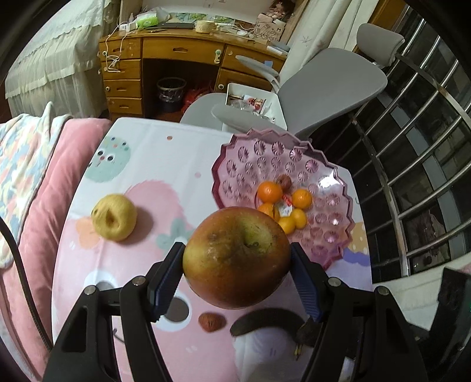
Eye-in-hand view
Given the pear and the small oranges, return the one farther from the camera.
1. the pear
2. the small oranges
Answer: 2.
Looking at one of the small oranges, how wide is it?
1. 0.021 m
2. 0.011 m
3. 0.041 m
4. 0.081 m
Answer: 3.
closest to cam between the nut and the dish?
1. the dish
2. the nut
Answer: 2.
